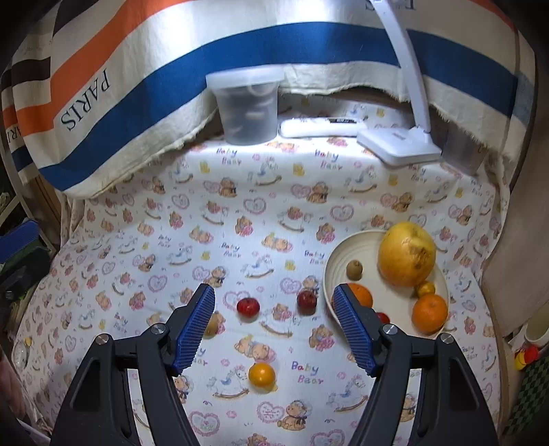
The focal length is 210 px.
### between the point at <171, 336> and the plate at <338, 262> which is further from camera
a: the point at <171, 336> b: the plate at <338, 262>
b

### So how far away from us is the point at <254, 201> in this picture?
a: 49.9 centimetres b: 31.4 centimetres
b

### Camera distance of the point at <398, 72>?
a: 32.6 centimetres b: 19.2 centimetres
b

### Checking: how far is the point at <295, 289> from my camera right now?
a: 15.2 centimetres b: 27.2 centimetres
b

